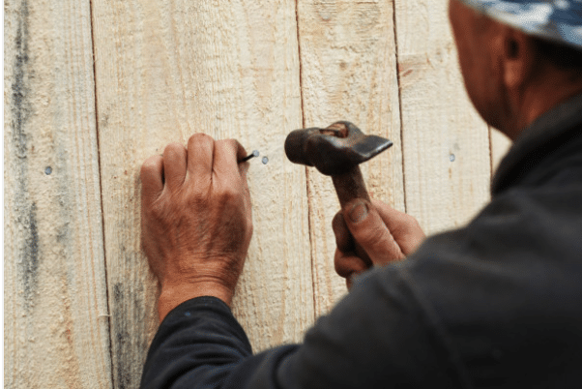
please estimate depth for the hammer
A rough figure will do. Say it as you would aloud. seventy-four centimetres
